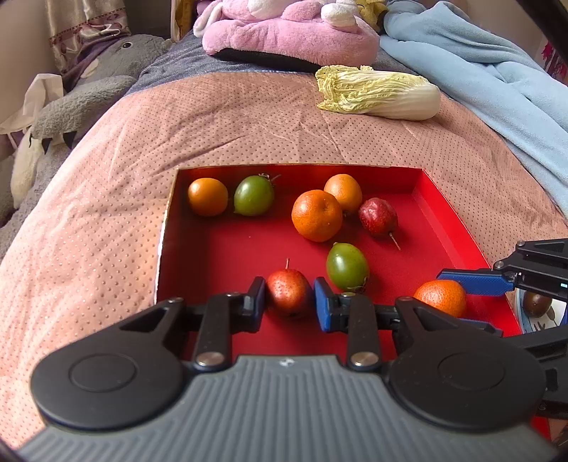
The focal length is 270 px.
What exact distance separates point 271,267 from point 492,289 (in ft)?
0.518

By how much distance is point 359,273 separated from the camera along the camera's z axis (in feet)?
0.546

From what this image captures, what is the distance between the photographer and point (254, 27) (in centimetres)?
39.1

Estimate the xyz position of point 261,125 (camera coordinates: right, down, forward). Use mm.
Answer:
(-33, -113, 304)

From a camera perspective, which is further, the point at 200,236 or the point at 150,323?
the point at 200,236

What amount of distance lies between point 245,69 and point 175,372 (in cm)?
50.0

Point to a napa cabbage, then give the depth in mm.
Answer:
(380, 93), 338 mm

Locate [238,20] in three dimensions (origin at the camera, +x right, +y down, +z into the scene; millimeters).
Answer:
(-98, -383, 398)

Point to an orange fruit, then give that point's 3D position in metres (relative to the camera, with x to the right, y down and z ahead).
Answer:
(208, 196), at (-0.060, -0.017, 0.192)

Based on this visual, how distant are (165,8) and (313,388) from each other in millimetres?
1654

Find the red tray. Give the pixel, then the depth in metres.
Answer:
(448, 212), 0.215 metres

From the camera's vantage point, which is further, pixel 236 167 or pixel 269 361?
pixel 236 167

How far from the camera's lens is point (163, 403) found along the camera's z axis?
40mm

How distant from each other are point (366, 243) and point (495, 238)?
175 mm

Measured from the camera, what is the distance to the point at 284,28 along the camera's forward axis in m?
0.382

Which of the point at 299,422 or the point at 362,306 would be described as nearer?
the point at 299,422

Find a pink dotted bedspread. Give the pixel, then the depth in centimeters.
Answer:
(249,117), 31.5 centimeters

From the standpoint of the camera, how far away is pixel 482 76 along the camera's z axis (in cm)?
40.1

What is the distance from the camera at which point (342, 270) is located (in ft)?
0.551

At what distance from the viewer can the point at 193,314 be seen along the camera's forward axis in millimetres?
93

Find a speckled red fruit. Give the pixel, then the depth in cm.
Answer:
(288,292), 13.9 cm

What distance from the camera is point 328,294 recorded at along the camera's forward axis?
0.394 ft
